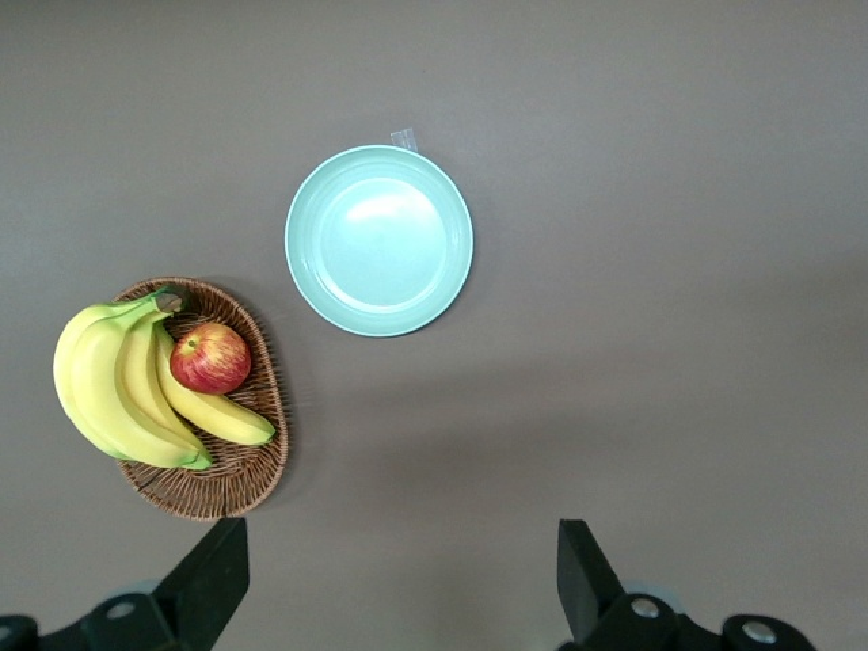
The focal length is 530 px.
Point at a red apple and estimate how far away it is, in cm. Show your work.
Position in the image: (209, 362)
Opposite edges: (186, 386), (237, 334)
Apparent size = √((237 - 186)² + (386 - 334)²) = 73 px
Real size ≈ 7.2 cm
Depth = focal length × real size / apparent size = 530 × 7.2 / 73 = 52.3 cm
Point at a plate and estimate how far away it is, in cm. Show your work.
Position in the image: (377, 223)
Opposite edges: (379, 145), (379, 335)
Apparent size = 335 - 145 = 190 px
Real size ≈ 19.7 cm
Depth = focal length × real size / apparent size = 530 × 19.7 / 190 = 55.0 cm
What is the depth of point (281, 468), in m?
0.585
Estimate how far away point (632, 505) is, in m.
0.604
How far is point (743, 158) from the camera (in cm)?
54.3
